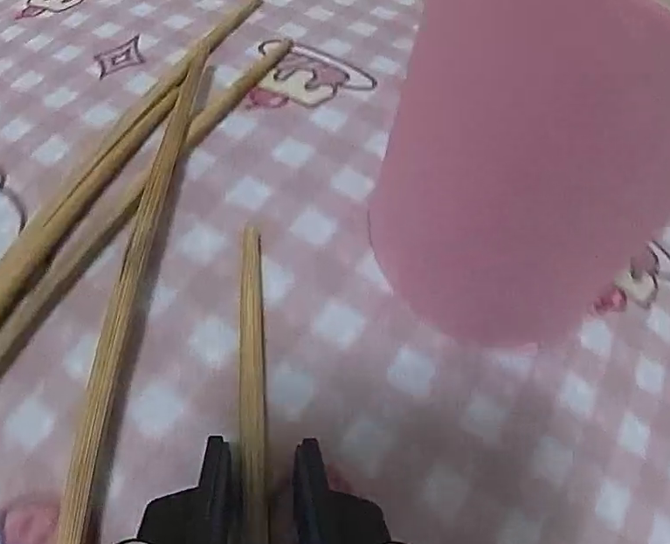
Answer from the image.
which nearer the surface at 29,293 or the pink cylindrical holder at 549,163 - The pink cylindrical holder at 549,163.
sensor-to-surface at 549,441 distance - 139 millimetres.
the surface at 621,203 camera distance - 100 millimetres.
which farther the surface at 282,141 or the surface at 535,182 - The surface at 282,141.
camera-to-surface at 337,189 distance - 178 millimetres.
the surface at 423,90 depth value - 119 millimetres.
